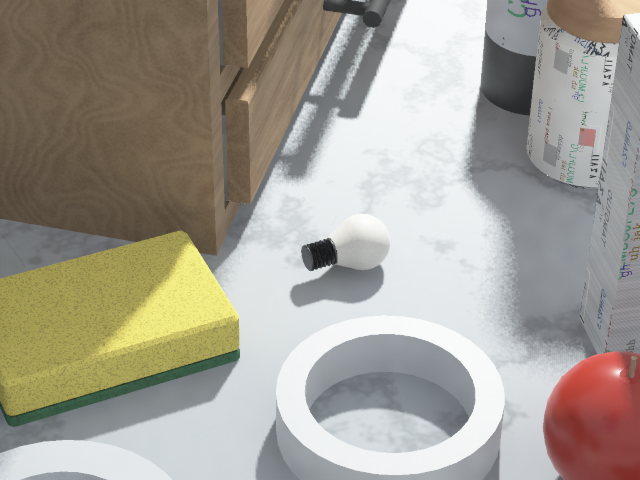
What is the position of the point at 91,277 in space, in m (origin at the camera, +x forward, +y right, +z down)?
(0.782, -0.109, 0.018)

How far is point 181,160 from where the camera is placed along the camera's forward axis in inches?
31.76

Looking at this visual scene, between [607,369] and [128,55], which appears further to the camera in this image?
[128,55]

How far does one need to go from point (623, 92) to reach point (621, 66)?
0.44 inches

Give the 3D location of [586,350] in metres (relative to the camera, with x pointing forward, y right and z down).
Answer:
(0.786, 0.128, 0.053)

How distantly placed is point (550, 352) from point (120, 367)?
0.671 feet

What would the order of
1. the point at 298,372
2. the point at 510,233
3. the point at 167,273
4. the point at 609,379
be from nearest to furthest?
the point at 609,379 → the point at 298,372 → the point at 167,273 → the point at 510,233

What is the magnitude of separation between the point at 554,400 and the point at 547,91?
0.724 ft

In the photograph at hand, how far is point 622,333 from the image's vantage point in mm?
764

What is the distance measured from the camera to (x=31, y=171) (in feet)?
2.742

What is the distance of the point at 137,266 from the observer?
0.788 m

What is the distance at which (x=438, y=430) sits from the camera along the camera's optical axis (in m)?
0.743

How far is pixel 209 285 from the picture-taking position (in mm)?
778

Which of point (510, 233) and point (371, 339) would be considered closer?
point (371, 339)

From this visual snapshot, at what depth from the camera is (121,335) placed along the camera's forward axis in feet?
2.459

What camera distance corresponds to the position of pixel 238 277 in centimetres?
82.6

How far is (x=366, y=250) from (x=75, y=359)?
6.32 inches

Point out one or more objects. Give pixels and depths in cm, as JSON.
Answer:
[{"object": "sponge", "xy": [110, 326], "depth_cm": 75.4}]
